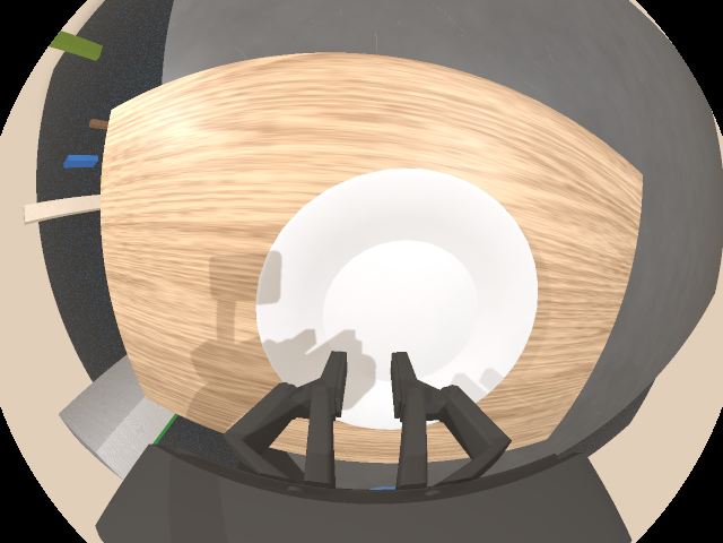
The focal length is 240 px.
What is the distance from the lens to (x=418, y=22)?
0.377 ft

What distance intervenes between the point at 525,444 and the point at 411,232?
1.221 ft

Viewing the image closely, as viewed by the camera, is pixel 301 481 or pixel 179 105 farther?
pixel 301 481

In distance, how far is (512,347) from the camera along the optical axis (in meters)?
0.16

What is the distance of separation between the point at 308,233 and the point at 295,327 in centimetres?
7.1

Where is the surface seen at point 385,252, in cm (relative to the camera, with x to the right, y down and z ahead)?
(1.6, -1.3, 16.2)

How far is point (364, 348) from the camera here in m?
0.18

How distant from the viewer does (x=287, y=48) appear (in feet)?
0.41

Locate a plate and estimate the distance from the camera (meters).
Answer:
(398, 289), 0.169 meters

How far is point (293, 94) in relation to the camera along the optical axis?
13.5 cm

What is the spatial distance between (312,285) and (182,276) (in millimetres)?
128

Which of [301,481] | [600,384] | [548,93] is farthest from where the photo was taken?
[301,481]

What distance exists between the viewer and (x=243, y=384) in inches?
8.07

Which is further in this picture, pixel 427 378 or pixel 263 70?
pixel 427 378

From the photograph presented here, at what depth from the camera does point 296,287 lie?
0.16 m

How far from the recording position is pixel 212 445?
161.7cm

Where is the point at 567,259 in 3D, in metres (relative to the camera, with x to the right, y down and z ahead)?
(0.188, -0.011, 0.162)

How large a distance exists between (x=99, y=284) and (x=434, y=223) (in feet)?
8.33
